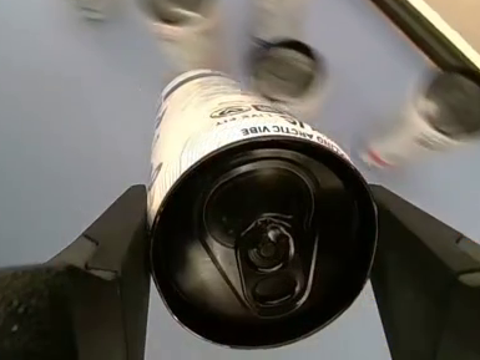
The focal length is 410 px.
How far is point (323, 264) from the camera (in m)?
0.09
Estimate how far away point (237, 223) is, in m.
0.09
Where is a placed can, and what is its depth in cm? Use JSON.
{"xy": [449, 112], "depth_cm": 27.5}
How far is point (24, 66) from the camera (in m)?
0.46
